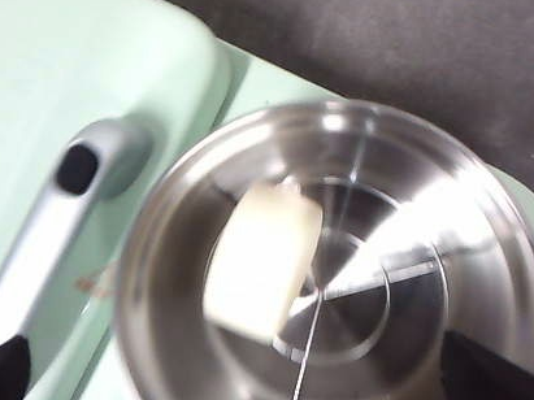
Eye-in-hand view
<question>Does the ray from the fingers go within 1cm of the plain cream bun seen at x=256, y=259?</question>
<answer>No</answer>
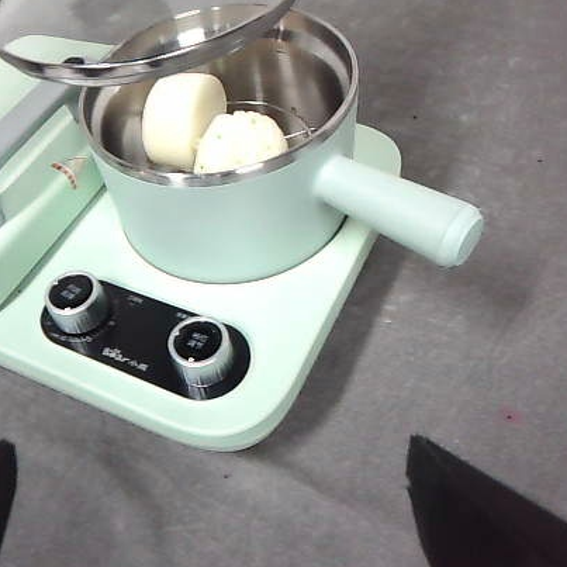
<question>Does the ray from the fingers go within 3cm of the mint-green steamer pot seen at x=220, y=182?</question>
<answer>Yes</answer>
